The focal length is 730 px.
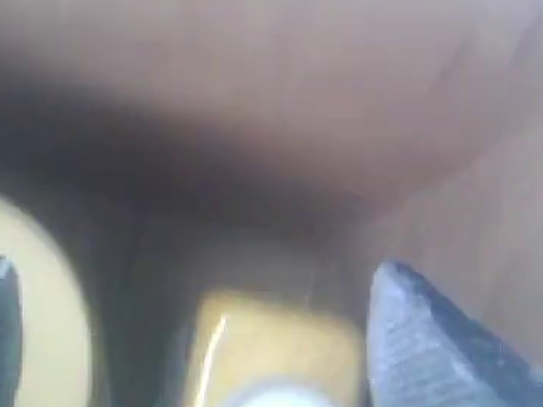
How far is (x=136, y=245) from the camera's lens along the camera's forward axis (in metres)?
0.34

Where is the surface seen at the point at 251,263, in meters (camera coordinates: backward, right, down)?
(-0.343, -0.009, 0.027)

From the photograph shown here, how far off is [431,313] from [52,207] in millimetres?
263

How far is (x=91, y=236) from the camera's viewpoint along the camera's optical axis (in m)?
0.34

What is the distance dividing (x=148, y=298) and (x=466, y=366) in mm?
260

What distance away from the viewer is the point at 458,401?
9.1 cm

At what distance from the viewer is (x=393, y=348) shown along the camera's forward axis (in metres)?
0.11

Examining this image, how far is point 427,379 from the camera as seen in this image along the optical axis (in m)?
0.10

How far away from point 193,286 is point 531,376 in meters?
0.26

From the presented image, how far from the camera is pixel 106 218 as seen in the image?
340 mm

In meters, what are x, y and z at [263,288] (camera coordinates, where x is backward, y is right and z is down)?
(-0.343, -0.004, 0.038)

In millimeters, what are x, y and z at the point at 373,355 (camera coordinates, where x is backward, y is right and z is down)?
(-122, 16, 24)

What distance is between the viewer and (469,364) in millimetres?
91

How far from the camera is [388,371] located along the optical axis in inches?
4.49

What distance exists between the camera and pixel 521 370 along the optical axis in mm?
92
